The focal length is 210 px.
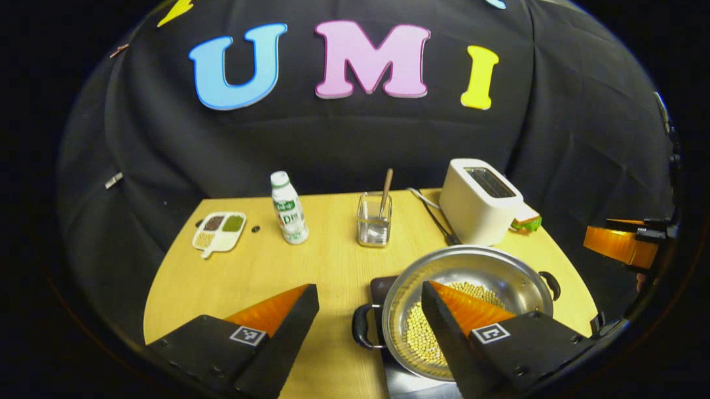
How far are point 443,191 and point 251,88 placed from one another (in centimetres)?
68.2

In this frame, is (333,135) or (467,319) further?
(333,135)

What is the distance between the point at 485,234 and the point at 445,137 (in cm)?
43.1

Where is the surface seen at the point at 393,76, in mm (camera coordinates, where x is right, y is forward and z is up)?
(112, 529, 423)

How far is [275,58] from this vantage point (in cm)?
44.9

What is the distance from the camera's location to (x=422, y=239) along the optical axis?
510 mm

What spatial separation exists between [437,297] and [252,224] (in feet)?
1.962

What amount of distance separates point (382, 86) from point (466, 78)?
29.8cm

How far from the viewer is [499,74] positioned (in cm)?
50.2

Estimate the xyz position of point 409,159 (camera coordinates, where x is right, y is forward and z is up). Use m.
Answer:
(0.195, 0.721, 0.164)

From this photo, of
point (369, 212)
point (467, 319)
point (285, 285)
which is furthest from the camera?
point (369, 212)

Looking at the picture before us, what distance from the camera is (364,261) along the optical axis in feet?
1.516

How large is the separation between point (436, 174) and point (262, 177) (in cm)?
65.4

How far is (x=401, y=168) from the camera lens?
0.744 m

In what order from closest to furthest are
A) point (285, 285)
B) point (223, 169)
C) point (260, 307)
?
1. point (260, 307)
2. point (285, 285)
3. point (223, 169)

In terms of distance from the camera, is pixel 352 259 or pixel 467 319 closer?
pixel 467 319

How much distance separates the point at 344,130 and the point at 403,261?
48.0cm

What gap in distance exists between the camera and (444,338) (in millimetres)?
80

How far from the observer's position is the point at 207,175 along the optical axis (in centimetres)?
64.2

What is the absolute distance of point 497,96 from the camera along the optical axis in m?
0.564

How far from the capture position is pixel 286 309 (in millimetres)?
102

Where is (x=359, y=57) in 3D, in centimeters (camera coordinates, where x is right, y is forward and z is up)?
(0.8, 48.0, 46.6)

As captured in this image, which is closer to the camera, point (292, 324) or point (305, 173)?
point (292, 324)
